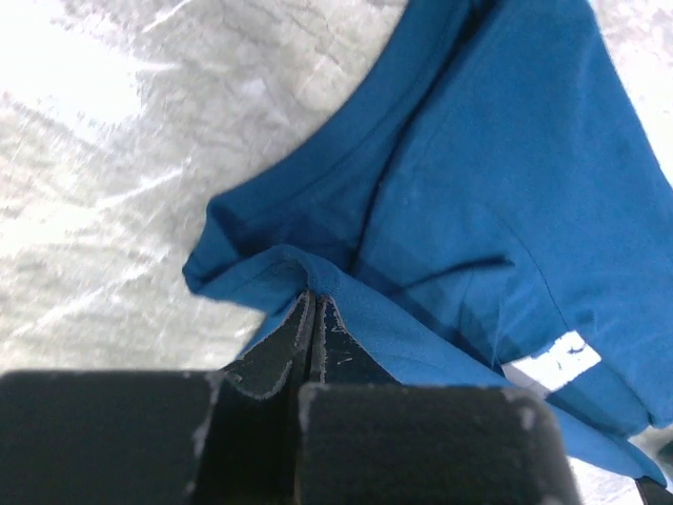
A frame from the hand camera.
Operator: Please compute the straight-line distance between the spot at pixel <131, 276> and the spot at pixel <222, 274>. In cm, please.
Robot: 4.2
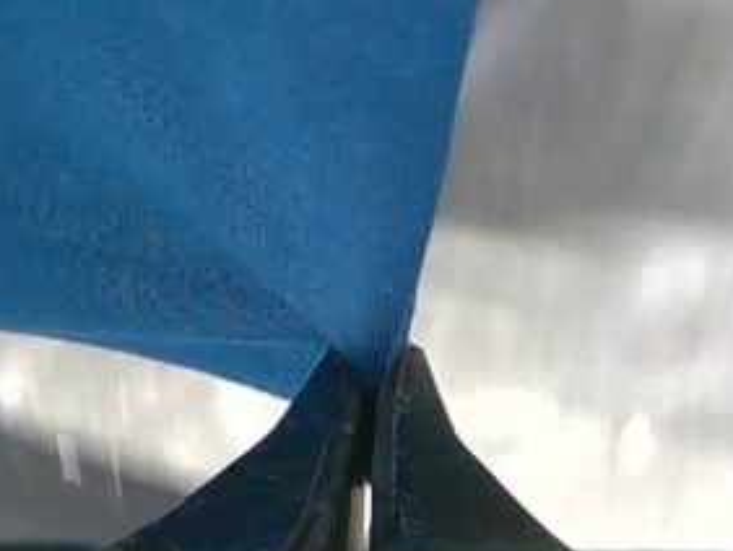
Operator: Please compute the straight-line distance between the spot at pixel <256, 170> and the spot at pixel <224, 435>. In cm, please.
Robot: 10.7
